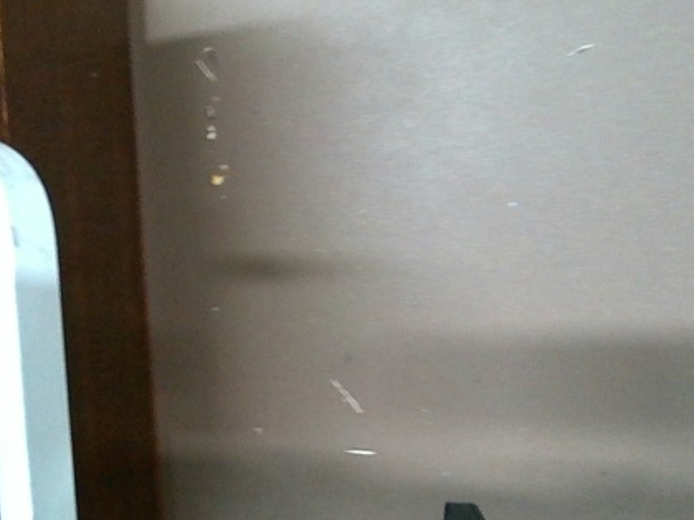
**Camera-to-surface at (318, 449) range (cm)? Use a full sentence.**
The camera is separated from the surface at (318, 449) by 25.9 cm.

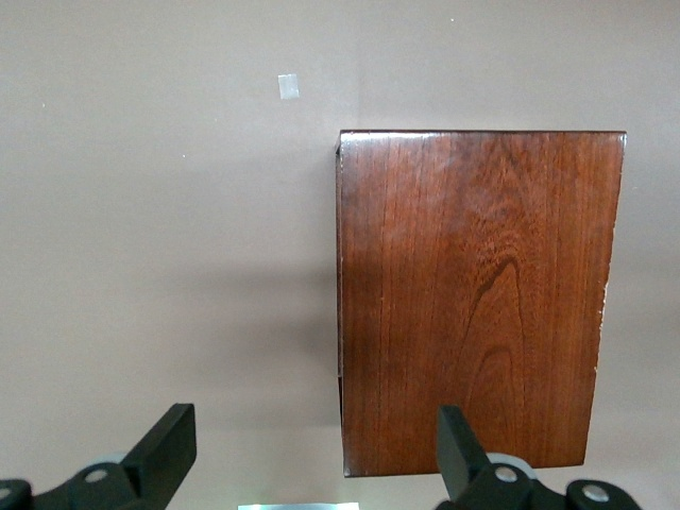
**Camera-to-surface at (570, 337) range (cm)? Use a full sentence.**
The camera is separated from the surface at (570, 337) by 40.2 cm.

